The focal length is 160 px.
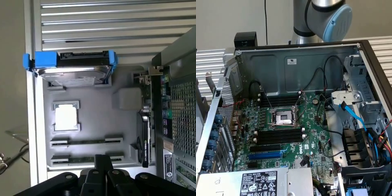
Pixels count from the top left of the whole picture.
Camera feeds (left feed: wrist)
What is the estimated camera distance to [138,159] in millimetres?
298

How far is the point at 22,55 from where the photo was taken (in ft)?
3.95

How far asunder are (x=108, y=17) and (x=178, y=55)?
0.19 m

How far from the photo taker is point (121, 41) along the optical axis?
0.36 metres

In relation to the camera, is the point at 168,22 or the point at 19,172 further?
the point at 19,172

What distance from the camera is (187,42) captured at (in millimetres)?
224

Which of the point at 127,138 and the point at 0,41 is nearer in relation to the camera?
the point at 127,138

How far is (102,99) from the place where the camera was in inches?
13.44

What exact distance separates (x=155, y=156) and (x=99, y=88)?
7.44 inches

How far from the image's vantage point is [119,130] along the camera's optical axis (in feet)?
1.11

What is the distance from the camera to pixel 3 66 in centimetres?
119.8

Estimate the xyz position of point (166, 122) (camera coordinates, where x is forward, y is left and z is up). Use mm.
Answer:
(323, -135, -48)

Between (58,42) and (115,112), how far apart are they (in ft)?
0.65

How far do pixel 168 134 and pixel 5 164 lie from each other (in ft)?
1.64

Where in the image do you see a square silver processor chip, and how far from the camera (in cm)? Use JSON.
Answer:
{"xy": [67, 118], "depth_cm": 32.3}

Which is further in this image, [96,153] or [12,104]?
[12,104]

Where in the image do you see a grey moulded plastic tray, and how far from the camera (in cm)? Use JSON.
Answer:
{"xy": [94, 115], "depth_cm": 33.9}

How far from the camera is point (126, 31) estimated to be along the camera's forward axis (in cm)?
36.0

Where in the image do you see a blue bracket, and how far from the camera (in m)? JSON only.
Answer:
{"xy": [46, 59], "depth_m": 0.188}

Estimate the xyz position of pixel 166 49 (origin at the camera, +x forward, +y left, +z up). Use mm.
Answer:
(286, -119, 84)
